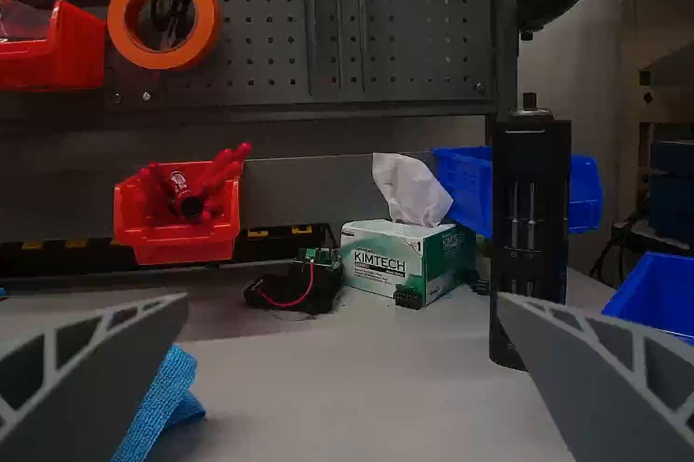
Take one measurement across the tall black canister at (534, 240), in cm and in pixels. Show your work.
Real span ≈ 5.7 cm
Endpoints: (490, 239), (568, 241)
Apparent span = √((568 - 490)² + (241 - 239)²) = 78 px
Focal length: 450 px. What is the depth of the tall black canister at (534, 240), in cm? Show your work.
Depth = focal length · real span / apparent span = 450 · 5.7 / 78 = 32.9 cm
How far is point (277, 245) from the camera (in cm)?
60.5
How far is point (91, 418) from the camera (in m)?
0.07
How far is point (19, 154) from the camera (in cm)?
50.6
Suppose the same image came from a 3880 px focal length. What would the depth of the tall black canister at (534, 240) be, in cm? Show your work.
Depth = focal length · real span / apparent span = 3880 · 5.7 / 78 = 283.5 cm
